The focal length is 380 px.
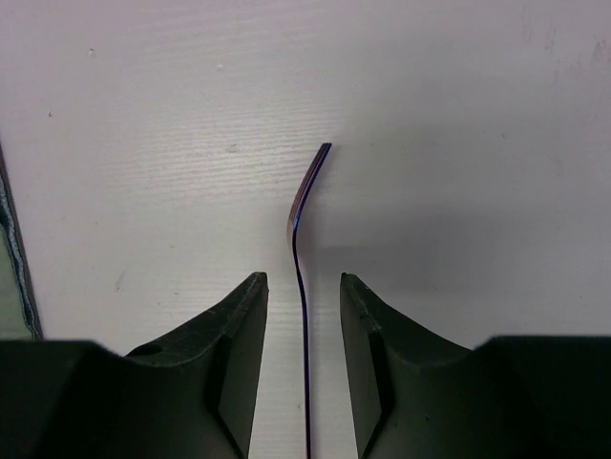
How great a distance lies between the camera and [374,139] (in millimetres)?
177

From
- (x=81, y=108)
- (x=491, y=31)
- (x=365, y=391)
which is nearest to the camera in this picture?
(x=365, y=391)

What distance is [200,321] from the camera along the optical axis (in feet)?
0.310

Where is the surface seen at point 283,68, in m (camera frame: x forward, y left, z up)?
(0.177, 0.009, 0.075)

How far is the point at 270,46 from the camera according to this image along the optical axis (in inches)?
6.91

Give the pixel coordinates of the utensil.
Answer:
(293, 227)

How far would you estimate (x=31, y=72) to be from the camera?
0.189m

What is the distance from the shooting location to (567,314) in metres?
0.182

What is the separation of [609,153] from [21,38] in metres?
0.287

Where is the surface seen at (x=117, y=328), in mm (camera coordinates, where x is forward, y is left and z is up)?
(208, 103, -56)

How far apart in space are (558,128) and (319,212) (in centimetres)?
11.6

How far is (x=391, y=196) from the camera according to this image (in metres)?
0.181

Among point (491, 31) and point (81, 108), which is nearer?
point (491, 31)

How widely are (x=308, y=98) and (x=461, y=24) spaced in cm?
7.5

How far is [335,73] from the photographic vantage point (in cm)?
17.4

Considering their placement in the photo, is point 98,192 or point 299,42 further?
point 98,192

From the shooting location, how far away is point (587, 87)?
16.5 centimetres

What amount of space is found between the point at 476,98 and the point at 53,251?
0.230m
